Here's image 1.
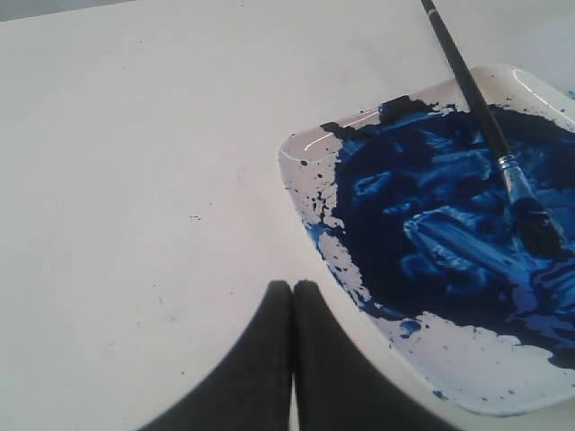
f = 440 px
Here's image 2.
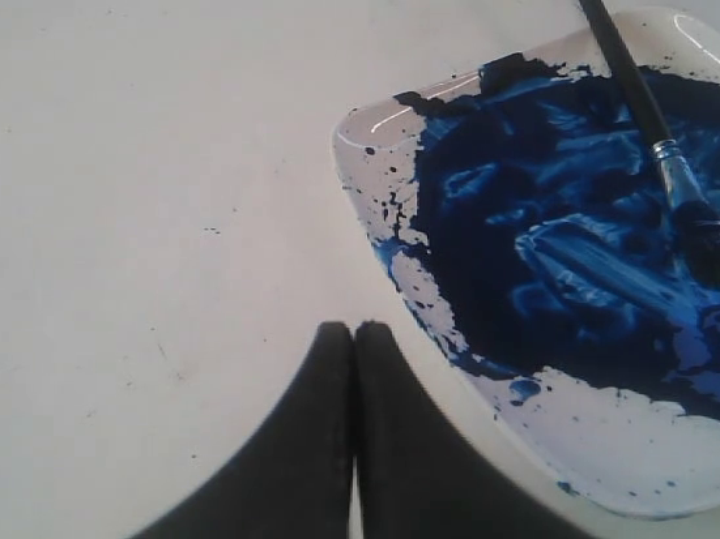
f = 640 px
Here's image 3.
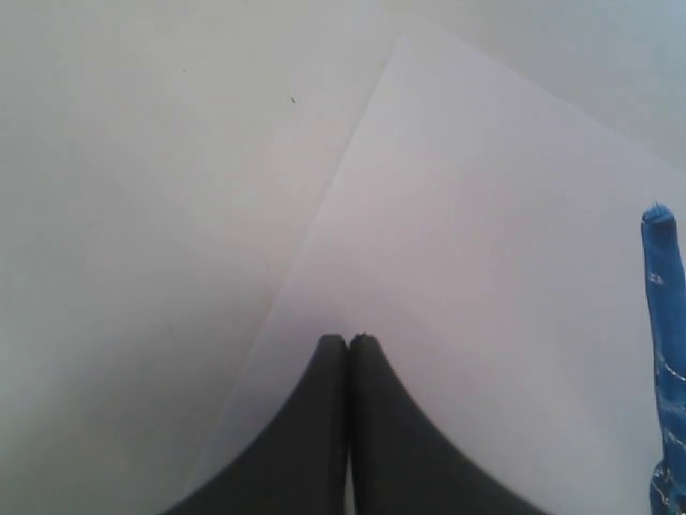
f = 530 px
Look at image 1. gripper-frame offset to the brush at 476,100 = Right: 138 mm, then up: 23 mm, then forward: 231 mm.
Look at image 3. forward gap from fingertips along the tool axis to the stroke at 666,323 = 51 mm.
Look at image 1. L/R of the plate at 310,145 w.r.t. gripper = Right.
